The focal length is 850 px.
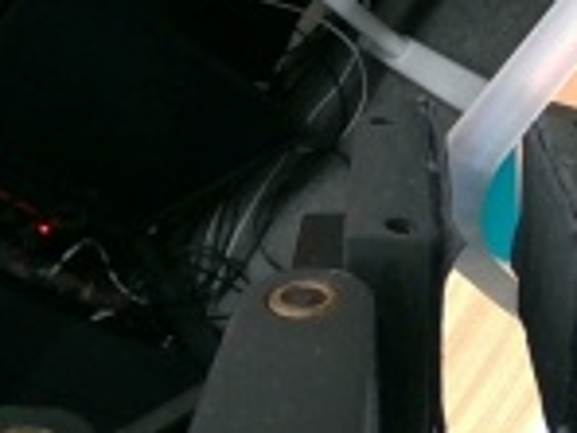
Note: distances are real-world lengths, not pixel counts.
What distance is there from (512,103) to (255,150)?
1614mm

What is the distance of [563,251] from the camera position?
82 mm

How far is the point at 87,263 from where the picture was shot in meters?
1.699

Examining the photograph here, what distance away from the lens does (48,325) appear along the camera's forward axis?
130.2 centimetres

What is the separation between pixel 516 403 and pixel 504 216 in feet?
0.646

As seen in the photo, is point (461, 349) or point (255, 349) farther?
point (461, 349)

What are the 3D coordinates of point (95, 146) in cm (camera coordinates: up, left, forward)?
(13.3, 35.2, 165.9)

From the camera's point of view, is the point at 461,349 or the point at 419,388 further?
the point at 461,349

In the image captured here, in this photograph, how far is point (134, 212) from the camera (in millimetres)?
1791

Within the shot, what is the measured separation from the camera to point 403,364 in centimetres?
8.3

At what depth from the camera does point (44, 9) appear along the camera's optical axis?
145.5cm

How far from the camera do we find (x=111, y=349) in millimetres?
1358

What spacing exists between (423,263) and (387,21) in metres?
1.702

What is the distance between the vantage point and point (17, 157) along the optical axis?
1662 millimetres

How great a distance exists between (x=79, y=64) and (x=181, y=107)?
0.191m

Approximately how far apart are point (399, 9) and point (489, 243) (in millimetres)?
1670

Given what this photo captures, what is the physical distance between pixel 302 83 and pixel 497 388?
1.589 metres

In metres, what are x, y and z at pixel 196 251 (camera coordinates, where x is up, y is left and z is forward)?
(-0.072, 0.184, 1.841)

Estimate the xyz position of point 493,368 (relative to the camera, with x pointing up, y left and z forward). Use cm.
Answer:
(-5.5, -7.5, 30.3)

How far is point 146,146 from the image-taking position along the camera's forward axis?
5.483 ft
